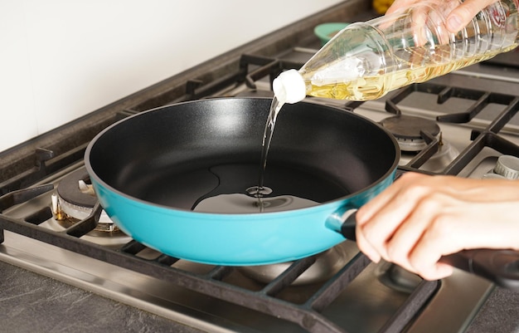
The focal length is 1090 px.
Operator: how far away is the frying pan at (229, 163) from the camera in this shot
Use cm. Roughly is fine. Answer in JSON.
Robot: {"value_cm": 110}
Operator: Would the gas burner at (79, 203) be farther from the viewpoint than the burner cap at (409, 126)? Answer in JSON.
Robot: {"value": false}
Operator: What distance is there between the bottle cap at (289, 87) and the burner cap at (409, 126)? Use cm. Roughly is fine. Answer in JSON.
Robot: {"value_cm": 26}
